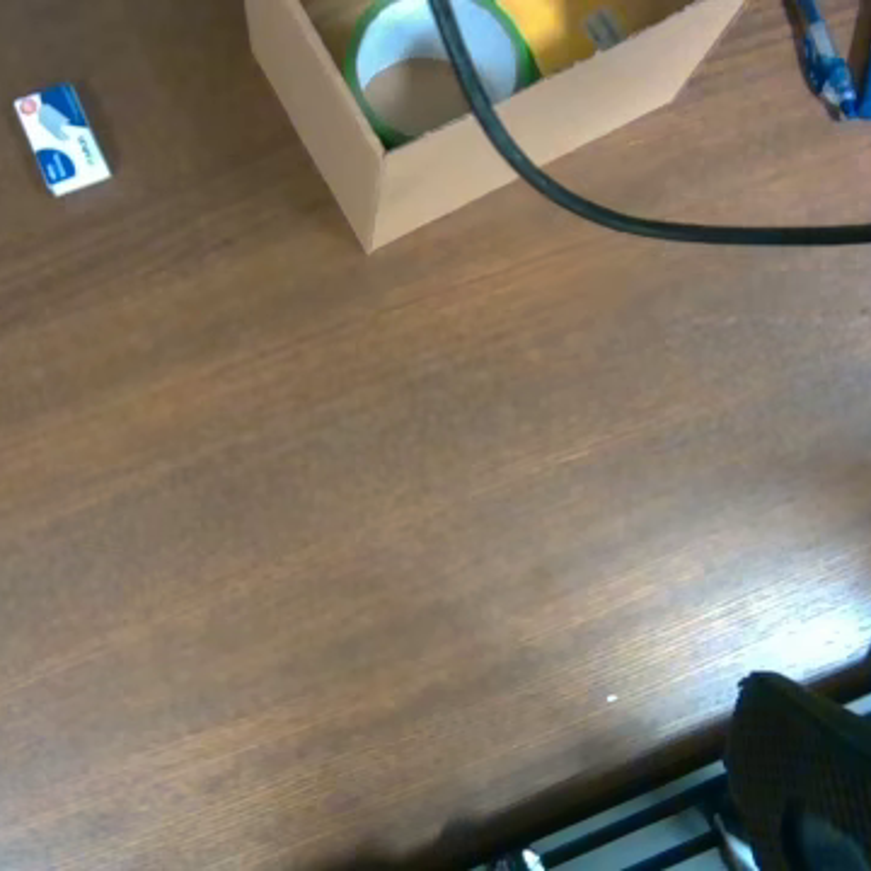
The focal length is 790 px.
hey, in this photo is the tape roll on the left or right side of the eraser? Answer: right
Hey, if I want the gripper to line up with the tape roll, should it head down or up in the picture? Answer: up
